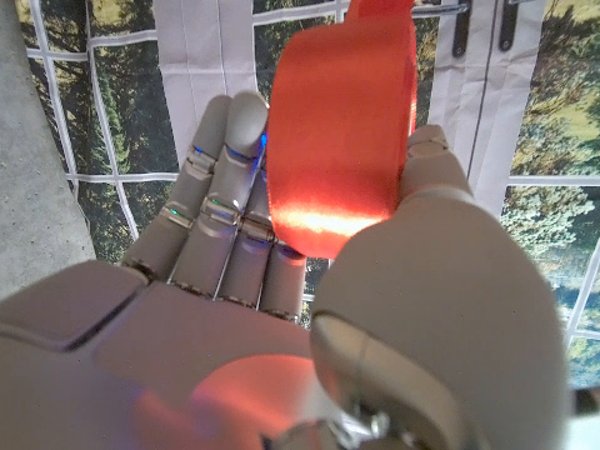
### Distance from the ribbon at (345, 125) to the point at (508, 61)? A rough figure will do.
About 37 cm

### Need depth of the ribbon at (345, 125) from the camera. A rough figure will do.
About 9 cm

### So how far away from us is the point at (210, 120) in this picture? A rough figure will do.
About 11 cm

